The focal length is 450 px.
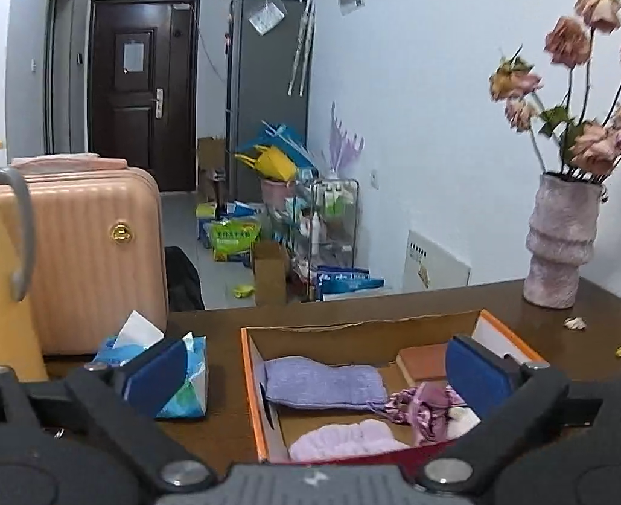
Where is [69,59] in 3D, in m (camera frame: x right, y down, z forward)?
(-2.239, -1.748, 3.458)

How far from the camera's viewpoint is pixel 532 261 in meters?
0.782

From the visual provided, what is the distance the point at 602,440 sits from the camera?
5.9cm

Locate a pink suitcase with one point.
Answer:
(90, 249)

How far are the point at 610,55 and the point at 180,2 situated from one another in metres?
4.428

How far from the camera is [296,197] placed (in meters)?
2.529

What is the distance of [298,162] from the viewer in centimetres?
267.7

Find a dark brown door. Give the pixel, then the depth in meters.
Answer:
(142, 92), 4.268 meters

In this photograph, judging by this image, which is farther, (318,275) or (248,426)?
(318,275)

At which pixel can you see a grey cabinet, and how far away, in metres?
(266, 92), 2.980 metres

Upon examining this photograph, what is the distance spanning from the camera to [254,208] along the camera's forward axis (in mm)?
3046

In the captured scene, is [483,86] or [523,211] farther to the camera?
[483,86]

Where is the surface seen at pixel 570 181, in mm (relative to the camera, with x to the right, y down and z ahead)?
(444, -117, 674)

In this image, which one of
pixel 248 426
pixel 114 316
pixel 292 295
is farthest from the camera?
pixel 292 295

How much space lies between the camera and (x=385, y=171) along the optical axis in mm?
1977

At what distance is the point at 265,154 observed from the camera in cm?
279.5

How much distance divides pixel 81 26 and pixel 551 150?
4440 mm

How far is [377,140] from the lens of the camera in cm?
203.8

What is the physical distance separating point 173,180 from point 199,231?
1589mm

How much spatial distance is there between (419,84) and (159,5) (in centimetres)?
365.3
